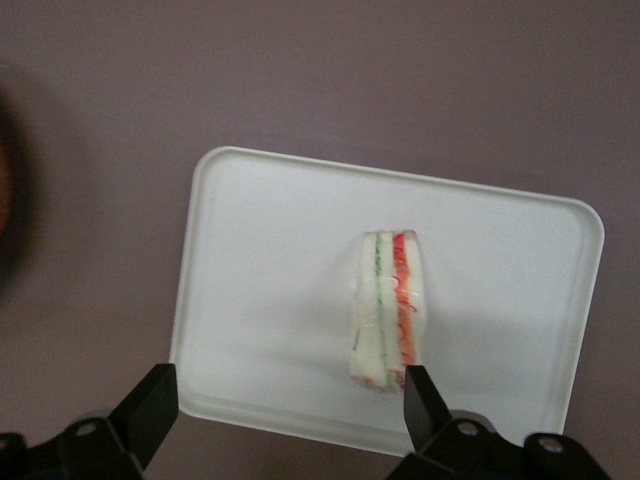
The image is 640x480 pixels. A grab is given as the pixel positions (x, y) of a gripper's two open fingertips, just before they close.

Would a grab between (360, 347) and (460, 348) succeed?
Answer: No

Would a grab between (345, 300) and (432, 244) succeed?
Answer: No

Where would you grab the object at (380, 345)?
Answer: [[342, 300], [433, 310]]

